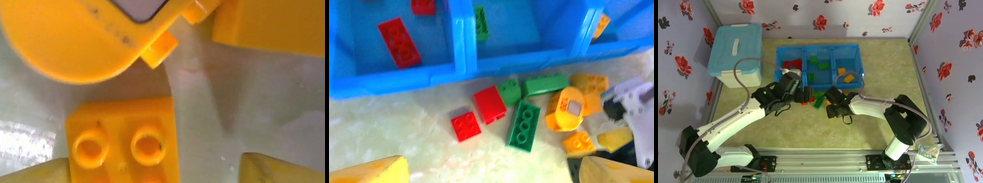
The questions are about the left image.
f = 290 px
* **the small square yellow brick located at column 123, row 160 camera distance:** 7.9 centimetres
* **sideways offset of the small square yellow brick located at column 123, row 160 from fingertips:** Left by 1.0 centimetres
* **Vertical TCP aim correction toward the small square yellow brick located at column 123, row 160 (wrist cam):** Up
